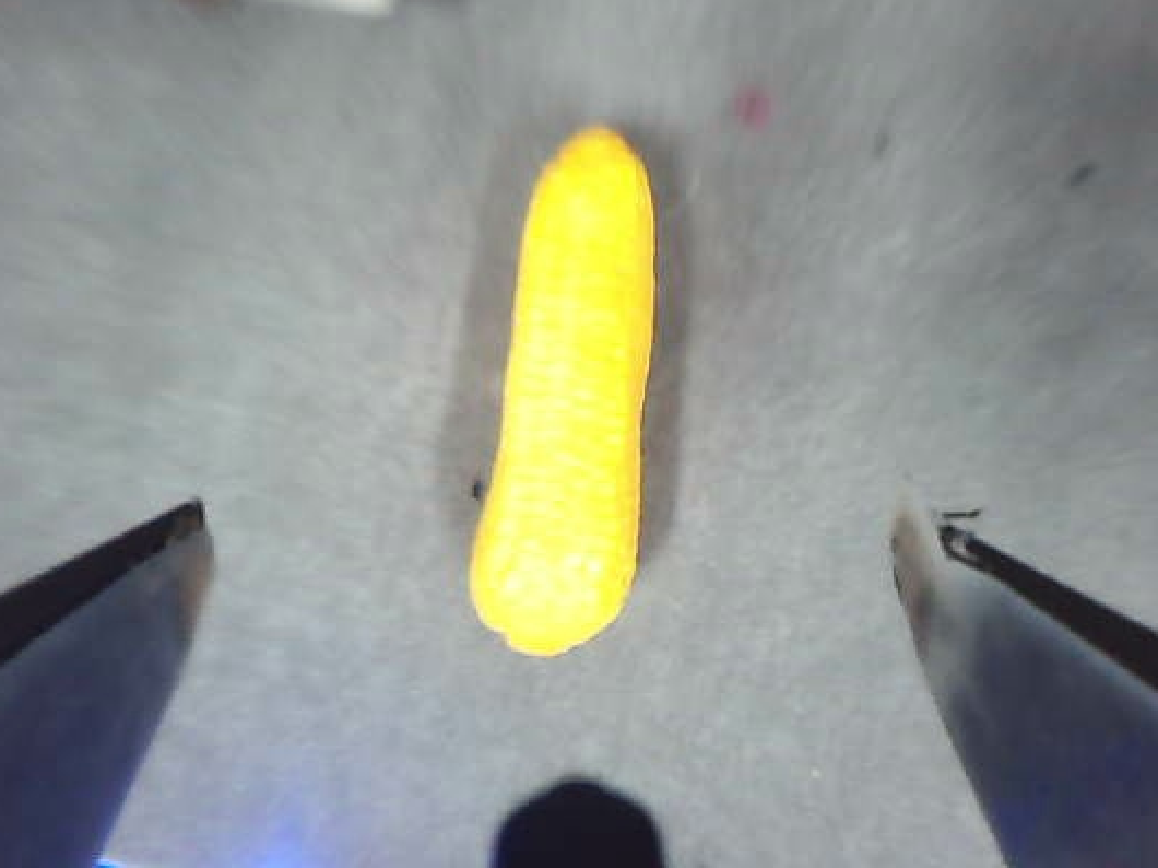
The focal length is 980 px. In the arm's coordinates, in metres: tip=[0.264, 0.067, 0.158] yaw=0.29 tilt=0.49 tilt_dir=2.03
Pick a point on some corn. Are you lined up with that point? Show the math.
Corn: at (569, 392)
Where the gripper would land: (599, 495)
Offset right in the picture ≈ -0.008 m
Offset up in the picture ≈ 0.025 m
Picture right, in the arm's axes = (cos(yaw), sin(yaw)) = (cos(0.29), sin(0.29)) = (0.958, 0.286)
Picture up, in the arm's axes = (-sin(yaw), cos(yaw)) = (-0.286, 0.958)
Move = offset right * picture right + offset up * picture up = -0.008 * (0.958, 0.286) + 0.025 * (-0.286, 0.958) = (-0.015, 0.022) m
Goal = tip + move = (0.264, 0.067) + (-0.015, 0.022) = (0.249, 0.089) m
Distance to move = sqrt((-0.015)^2 + 0.022^2) = 0.027 m
Lined up (within 0.02 m)? 0.027 >= 0.02, so no
